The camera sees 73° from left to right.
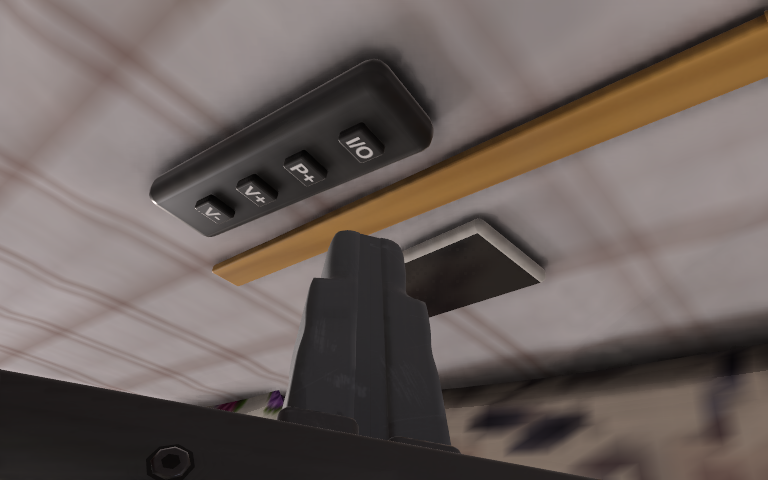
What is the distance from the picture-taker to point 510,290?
1.156ft

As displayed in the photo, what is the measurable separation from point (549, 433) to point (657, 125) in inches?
11.04

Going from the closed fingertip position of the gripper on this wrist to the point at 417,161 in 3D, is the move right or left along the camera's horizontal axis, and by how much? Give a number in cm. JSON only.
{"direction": "right", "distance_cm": 2.4}

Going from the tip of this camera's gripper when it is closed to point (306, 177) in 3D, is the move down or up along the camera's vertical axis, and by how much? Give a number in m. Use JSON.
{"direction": "up", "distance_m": 0.038}

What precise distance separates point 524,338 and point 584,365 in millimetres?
77

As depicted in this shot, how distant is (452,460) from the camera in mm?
65

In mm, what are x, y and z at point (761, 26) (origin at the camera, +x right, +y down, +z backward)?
(135, -77, -187)

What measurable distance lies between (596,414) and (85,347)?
539 mm

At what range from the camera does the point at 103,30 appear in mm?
232

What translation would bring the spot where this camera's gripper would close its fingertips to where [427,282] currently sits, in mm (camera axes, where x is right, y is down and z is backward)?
(36, 22, -204)

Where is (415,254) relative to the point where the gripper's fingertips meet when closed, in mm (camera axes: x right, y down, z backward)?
(27, 2, -180)

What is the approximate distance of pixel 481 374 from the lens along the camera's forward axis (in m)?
0.516

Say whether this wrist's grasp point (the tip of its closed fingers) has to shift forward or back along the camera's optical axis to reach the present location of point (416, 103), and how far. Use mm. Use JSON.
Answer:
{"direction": "forward", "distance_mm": 82}

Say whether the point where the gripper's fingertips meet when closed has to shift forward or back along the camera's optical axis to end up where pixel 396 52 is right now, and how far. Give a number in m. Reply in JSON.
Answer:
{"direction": "forward", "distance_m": 0.071}

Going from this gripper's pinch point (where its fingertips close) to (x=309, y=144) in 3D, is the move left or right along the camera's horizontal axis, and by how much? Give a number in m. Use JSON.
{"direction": "left", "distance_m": 0.028}

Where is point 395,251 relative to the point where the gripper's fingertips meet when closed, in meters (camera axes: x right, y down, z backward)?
(0.010, -0.004, 0.010)

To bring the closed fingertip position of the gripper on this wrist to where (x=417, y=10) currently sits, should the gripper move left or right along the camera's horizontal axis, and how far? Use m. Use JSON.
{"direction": "right", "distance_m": 0.020}

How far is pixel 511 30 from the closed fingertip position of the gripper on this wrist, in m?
0.121

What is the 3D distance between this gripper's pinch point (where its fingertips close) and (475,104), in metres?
0.123

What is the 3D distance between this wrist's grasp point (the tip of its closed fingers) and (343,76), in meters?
0.106
